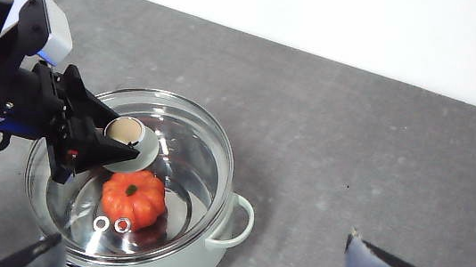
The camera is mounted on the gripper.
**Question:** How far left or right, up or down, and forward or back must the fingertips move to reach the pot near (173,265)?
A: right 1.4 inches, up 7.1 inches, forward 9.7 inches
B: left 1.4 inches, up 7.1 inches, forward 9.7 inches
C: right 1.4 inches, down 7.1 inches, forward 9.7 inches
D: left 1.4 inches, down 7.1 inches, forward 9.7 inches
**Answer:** D

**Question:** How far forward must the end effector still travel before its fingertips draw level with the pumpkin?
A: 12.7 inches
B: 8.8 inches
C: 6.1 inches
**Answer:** A

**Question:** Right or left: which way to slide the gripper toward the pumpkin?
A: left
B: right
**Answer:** A

